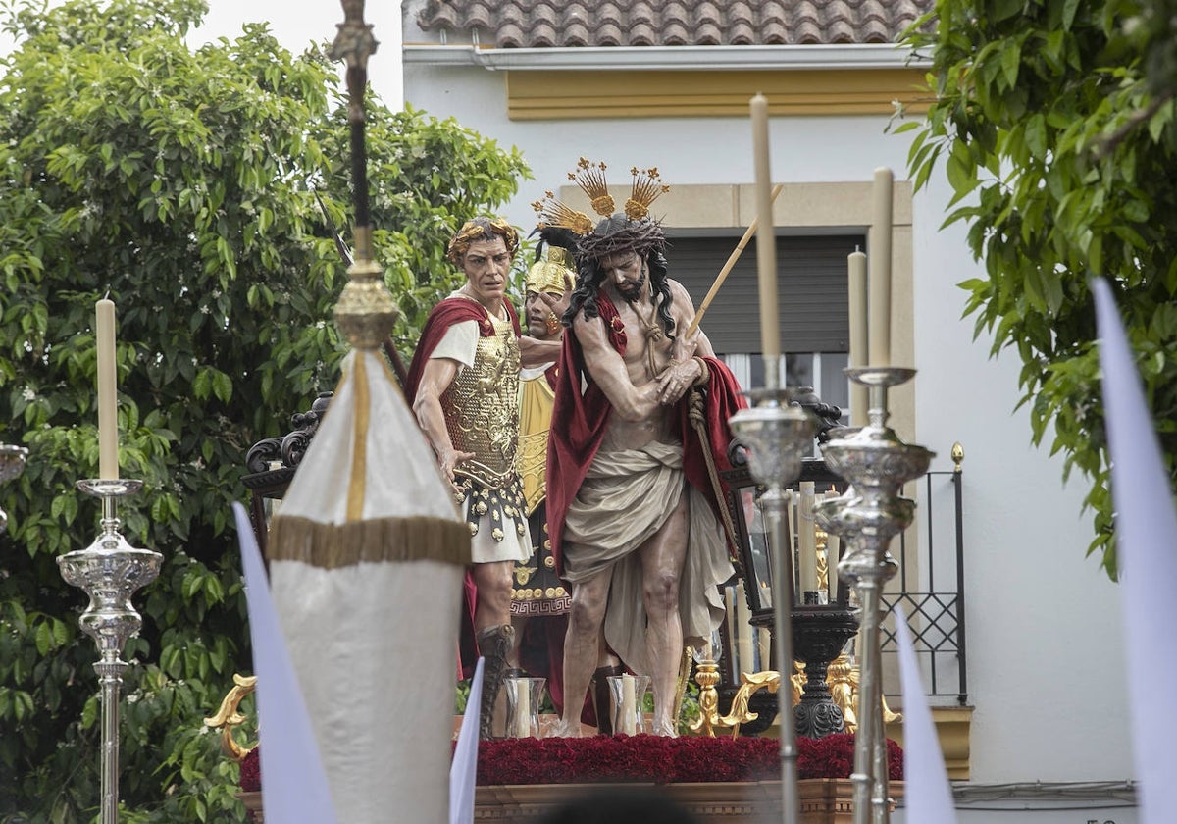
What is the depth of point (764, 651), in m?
16.265
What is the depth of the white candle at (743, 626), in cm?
1633.8
